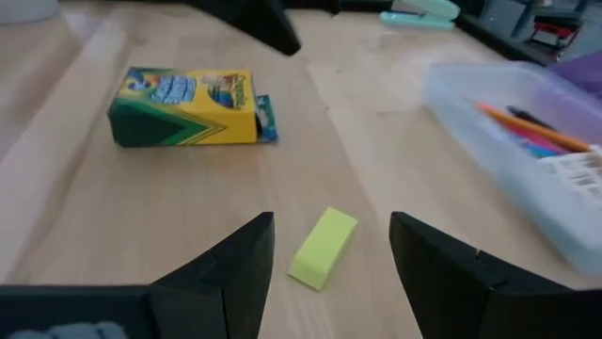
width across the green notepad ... 2.0 cm
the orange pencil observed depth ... 24.7 cm
